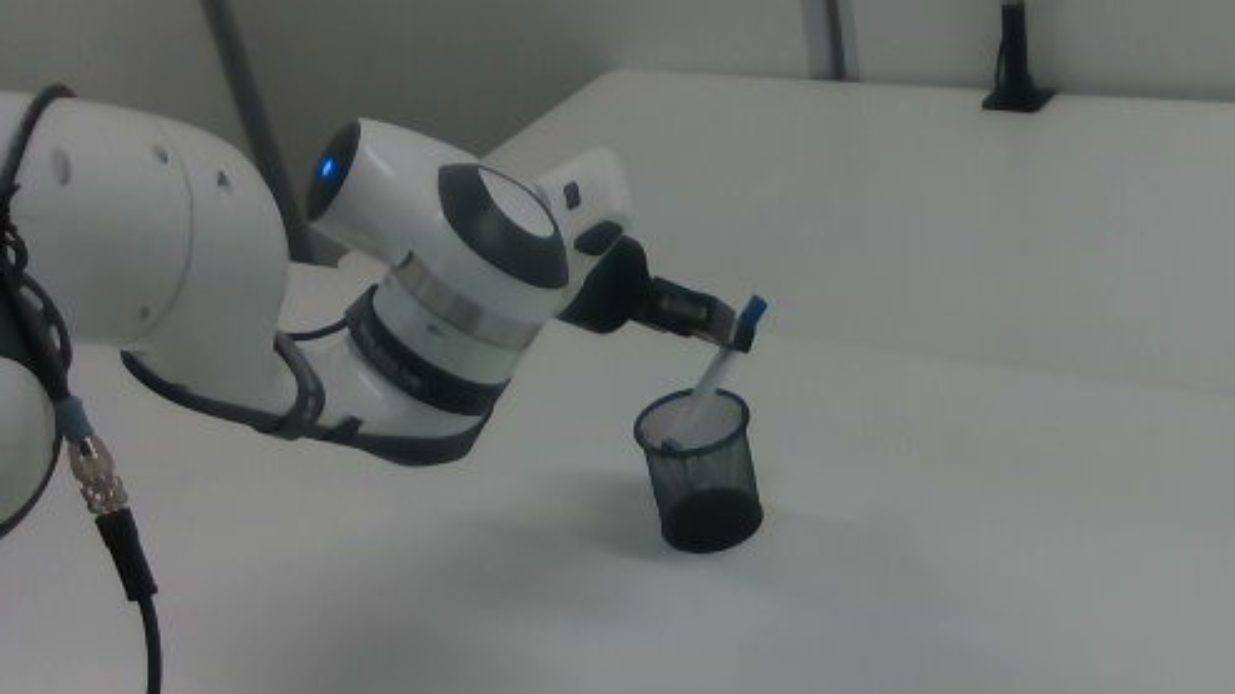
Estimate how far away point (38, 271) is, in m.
0.622
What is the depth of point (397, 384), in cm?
90.5
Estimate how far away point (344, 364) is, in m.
0.909
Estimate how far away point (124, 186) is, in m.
0.649
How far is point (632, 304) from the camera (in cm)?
106.8
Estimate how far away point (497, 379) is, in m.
0.931
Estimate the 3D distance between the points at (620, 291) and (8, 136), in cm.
48.5
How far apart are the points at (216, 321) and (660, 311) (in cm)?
40.9
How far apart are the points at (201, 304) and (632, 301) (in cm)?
40.5
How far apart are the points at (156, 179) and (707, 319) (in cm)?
47.1
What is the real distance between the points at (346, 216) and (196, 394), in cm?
18.6
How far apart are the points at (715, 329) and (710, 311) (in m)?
0.021
